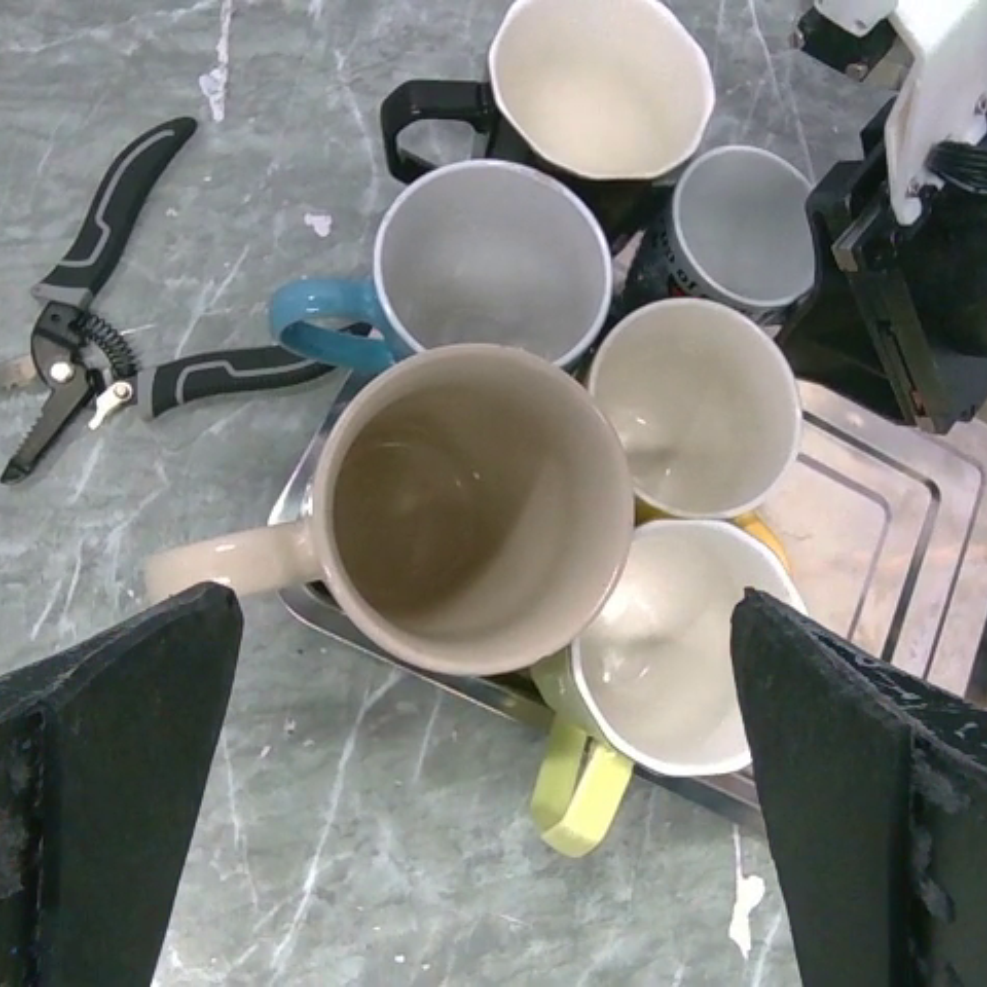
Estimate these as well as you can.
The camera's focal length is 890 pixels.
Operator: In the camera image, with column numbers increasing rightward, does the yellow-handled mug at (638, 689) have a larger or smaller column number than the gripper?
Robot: larger
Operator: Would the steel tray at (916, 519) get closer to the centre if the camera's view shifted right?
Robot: yes
